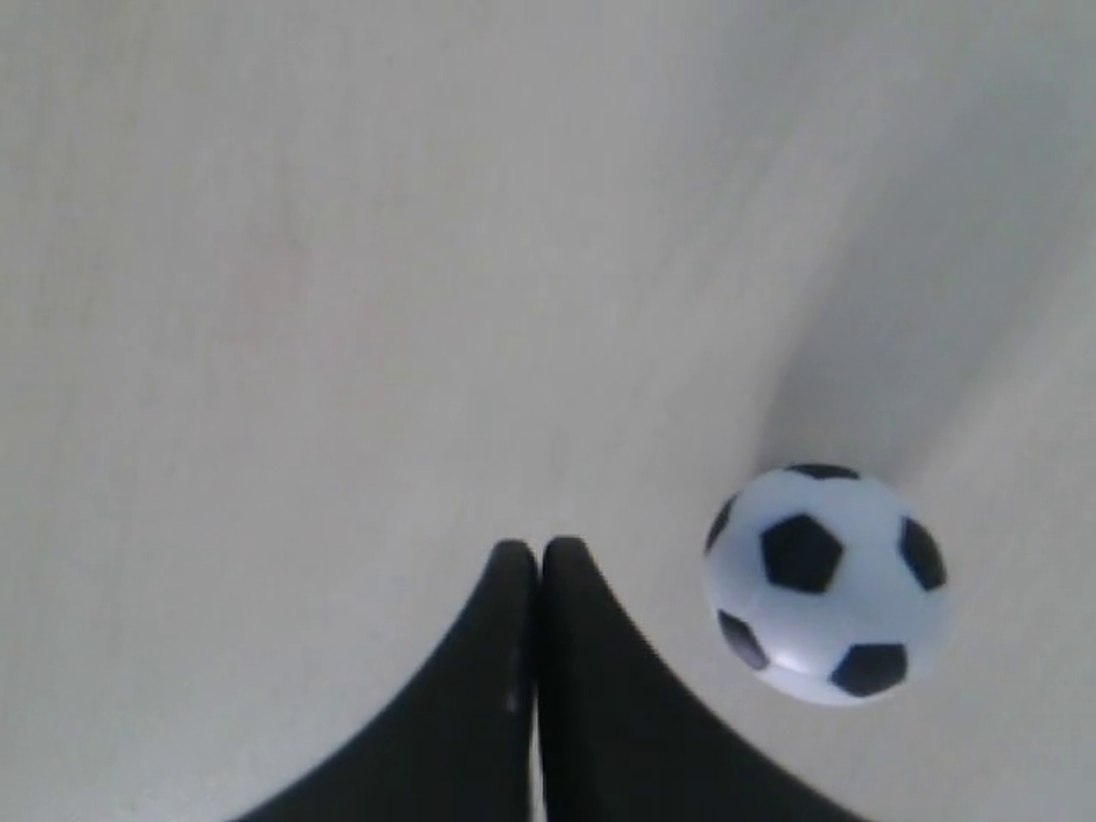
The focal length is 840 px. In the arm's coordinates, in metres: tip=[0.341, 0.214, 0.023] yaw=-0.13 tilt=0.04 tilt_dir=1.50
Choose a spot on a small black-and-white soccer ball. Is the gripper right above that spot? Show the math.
Small black-and-white soccer ball: pixel (827, 583)
Going straight down, the gripper lands at: (541, 511)
Offset right in the picture ≈ 0.038 m
Offset up in the picture ≈ 0.007 m (measured parallel to the ground, though from here the point appears below the landing spot)
Picture right, in the arm's axes = (cos(yaw), sin(yaw)) = (cos(-0.13), sin(-0.13)) = (0.992, -0.130)
Picture up, in the arm's axes = (-sin(yaw), cos(yaw)) = (0.130, 0.992)
Move = offset right × picture right + offset up × picture up = 0.038 × (0.992, -0.130) + 0.007 × (0.130, 0.992) = (0.039, 0.002) m
Target = tip + move = (0.341, 0.214) + (0.039, 0.002) = (0.380, 0.216) m
Length of the move = √(0.039² + 0.002²) = 0.039 m
Lined up (within 0.02 m)? 0.039 ≥ 0.02, so no
